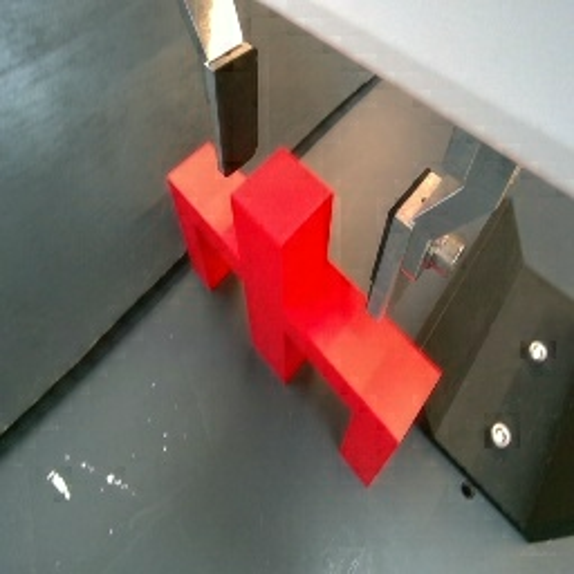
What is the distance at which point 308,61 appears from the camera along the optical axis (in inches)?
11.67

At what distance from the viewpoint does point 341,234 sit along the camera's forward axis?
10.34 inches

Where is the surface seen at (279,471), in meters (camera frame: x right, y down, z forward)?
(-0.001, 0.076, 0.193)

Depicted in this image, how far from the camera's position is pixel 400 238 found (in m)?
0.113

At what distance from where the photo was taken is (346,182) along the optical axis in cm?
28.4

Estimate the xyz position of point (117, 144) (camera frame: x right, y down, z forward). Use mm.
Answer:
(-104, -70, 223)

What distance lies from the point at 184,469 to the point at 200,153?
0.135 metres

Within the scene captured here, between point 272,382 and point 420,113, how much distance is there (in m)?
0.236

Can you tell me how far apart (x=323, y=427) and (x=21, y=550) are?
16.6 centimetres

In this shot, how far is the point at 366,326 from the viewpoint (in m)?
0.154

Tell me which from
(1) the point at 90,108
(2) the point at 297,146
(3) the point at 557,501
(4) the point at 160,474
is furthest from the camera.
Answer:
(2) the point at 297,146

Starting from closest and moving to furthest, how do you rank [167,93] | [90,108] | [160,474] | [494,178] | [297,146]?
1. [494,178]
2. [160,474]
3. [90,108]
4. [167,93]
5. [297,146]

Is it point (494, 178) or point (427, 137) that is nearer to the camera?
point (494, 178)

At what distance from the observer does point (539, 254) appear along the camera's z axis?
0.822 feet

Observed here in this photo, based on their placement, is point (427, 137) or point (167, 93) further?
point (427, 137)

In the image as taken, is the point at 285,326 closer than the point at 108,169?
Yes

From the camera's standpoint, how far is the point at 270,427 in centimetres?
20.4

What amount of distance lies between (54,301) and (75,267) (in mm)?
19

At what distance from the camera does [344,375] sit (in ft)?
0.474

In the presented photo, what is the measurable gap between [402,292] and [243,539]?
0.500ft

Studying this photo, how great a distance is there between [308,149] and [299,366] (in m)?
0.152

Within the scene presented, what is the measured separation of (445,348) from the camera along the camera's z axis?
193mm

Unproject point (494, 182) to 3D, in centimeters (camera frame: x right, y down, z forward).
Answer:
(5.3, -2.0, 8.6)
